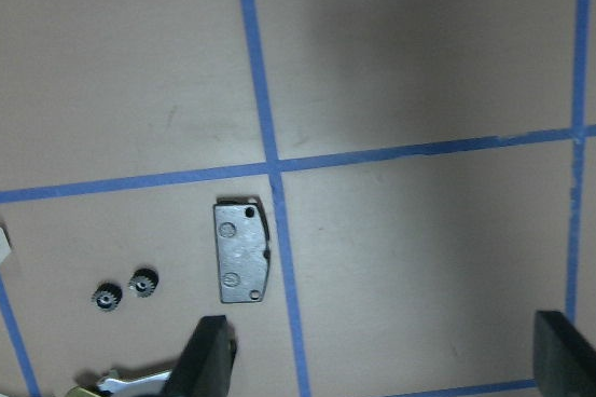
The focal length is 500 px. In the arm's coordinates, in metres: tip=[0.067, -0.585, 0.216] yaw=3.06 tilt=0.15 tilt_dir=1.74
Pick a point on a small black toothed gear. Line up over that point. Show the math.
Small black toothed gear: at (107, 296)
Going straight down, the gripper lands at: (345, 141)
Error right in the picture: about -0.199 m
Error up in the picture: about -0.125 m
Picture right, in the arm's axes = (cos(yaw), sin(yaw)) = (cos(3.06), sin(3.06)) = (-0.997, 0.082)
Picture up, in the arm's axes = (-sin(yaw), cos(yaw)) = (-0.082, -0.997)
Move = error right * picture right + error up * picture up = -0.199 * (-0.997, 0.082) + (-0.125) * (-0.082, -0.997) = (0.209, 0.108) m
Target = tip + move = (0.067, -0.585) + (0.209, 0.108) = (0.276, -0.477) m
Distance to move = sqrt(0.209^2 + 0.108^2) = 0.235 m
Lined up before the move (within 0.02 m)? 0.235 >= 0.02, so no
